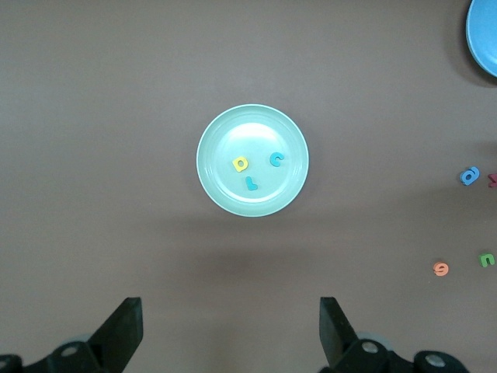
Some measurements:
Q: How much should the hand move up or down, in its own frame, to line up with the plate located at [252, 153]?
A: 0.094 m up
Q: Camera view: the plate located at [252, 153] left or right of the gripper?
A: right
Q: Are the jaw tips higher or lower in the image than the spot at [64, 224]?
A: lower
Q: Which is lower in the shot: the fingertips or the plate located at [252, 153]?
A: the fingertips
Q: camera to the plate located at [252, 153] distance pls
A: 0.547 m
